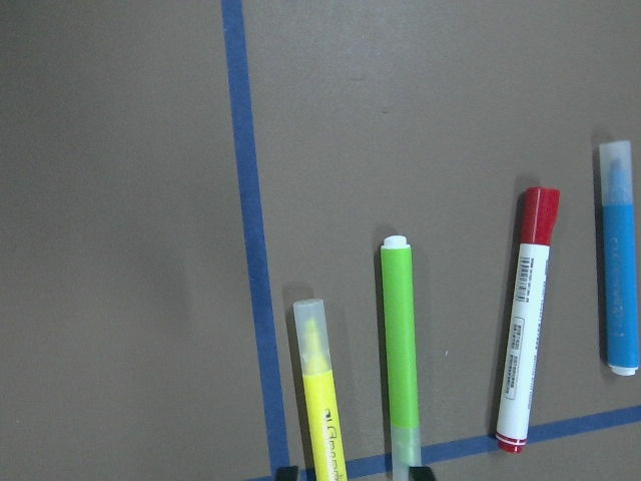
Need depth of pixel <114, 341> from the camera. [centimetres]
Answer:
Roughly 22.3 centimetres.
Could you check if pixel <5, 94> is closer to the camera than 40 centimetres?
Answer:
Yes.
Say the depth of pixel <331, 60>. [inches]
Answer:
Approximately 9.4 inches.
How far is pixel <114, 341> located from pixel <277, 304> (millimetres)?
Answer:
Roughly 80 millimetres in a straight line.
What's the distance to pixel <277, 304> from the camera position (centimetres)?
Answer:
Somewhere near 23.7 centimetres.
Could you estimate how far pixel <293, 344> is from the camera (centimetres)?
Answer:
It's about 23.9 centimetres away.
